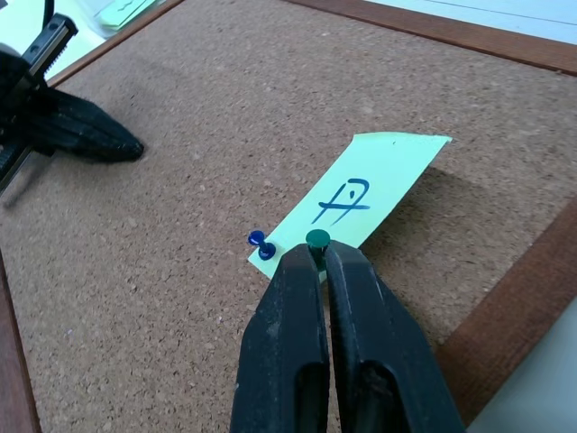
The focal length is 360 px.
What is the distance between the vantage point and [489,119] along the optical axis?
0.155 meters

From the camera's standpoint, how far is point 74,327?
0.156 m

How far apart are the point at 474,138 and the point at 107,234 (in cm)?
18.2

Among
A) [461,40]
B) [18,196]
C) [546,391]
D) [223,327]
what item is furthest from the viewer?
[18,196]

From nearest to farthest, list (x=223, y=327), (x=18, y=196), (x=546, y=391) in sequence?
(x=546, y=391), (x=223, y=327), (x=18, y=196)

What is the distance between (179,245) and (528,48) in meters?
0.194

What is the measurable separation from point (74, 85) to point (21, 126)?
0.107 metres

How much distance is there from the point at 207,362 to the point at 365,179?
0.096 m

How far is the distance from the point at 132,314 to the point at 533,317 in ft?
0.484

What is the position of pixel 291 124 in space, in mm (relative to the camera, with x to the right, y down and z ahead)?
(5, -50, 191)

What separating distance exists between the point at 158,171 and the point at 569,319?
0.195 meters

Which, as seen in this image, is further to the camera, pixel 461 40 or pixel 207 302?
pixel 461 40

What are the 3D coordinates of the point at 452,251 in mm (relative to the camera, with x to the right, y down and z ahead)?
(61, 12, 126)

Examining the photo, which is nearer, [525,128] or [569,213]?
[569,213]

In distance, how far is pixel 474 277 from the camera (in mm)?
119

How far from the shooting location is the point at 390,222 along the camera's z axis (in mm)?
140

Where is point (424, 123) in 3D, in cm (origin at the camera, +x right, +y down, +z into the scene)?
(6.6, -4.4, 16.5)

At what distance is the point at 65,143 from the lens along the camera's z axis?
0.211 metres

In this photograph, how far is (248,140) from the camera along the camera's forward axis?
0.194 metres

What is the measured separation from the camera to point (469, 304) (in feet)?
0.377

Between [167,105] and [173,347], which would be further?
[167,105]

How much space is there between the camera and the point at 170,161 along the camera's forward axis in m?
0.204

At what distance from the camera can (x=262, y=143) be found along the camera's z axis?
0.189 m
